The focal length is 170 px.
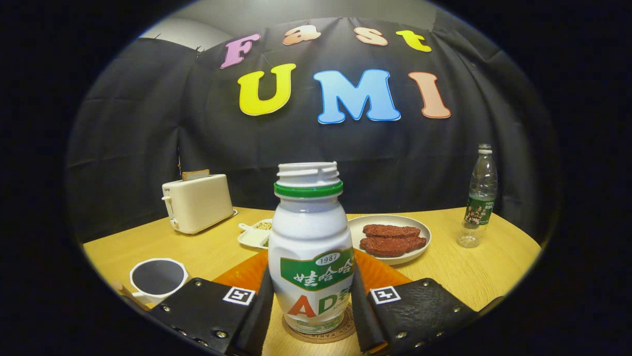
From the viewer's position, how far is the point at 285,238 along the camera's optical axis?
0.287ft

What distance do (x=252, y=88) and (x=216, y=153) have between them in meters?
0.440

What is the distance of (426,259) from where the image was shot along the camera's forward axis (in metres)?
0.220

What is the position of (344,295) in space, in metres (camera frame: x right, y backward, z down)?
(0.020, -0.091, 0.095)

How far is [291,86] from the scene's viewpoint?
670 millimetres

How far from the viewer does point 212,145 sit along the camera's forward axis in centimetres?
81.2

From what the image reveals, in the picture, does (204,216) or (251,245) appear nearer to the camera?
(251,245)

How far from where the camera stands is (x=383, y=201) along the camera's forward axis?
66.5 cm

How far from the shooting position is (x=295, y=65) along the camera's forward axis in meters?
0.650

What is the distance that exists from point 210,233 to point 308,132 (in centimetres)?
56.7

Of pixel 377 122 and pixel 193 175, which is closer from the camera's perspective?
pixel 193 175

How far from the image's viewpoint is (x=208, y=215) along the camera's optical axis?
467 millimetres

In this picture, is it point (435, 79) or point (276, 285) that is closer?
point (276, 285)

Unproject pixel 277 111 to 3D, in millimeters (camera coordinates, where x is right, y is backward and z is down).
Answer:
(-173, -706, -347)

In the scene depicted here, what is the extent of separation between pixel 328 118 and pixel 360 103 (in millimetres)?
150

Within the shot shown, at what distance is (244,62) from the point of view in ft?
2.346

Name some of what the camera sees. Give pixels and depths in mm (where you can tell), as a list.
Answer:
- wooden table (471, 269)
- small white dish (255, 235): 359 mm
- plate (362, 225)
- white cup (158, 279)
- round brown coaster (343, 327)
- clear water bottle (481, 196)

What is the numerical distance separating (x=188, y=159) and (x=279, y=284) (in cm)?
110.2
